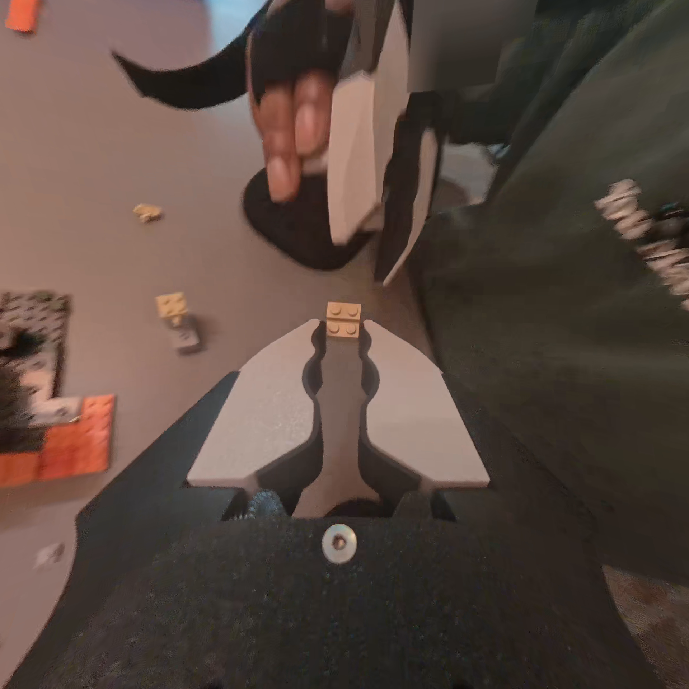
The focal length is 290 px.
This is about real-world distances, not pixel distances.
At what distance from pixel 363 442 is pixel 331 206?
88 mm

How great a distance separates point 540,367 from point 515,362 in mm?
17

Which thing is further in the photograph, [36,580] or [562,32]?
[562,32]

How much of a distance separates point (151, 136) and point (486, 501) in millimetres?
395

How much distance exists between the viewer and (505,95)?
0.944ft

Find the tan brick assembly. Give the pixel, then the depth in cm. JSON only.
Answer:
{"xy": [343, 320], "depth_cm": 13.7}

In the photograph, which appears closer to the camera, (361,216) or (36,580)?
(361,216)

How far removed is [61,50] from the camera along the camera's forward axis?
288 millimetres

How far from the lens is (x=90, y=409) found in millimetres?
192

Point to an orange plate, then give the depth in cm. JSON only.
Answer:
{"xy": [74, 436], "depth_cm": 18.4}

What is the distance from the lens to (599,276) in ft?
0.636

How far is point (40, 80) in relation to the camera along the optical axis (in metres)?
0.269

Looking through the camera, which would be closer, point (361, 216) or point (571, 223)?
point (361, 216)

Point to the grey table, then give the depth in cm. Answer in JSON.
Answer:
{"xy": [112, 242], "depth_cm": 23.8}

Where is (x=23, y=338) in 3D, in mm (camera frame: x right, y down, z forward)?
(-213, -4, 192)

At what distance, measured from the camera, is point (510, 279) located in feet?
0.774

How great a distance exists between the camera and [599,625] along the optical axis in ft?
0.145

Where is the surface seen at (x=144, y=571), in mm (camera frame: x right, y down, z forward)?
(-31, 35, 45)

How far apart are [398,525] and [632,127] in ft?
0.959

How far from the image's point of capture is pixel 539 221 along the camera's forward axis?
0.234m
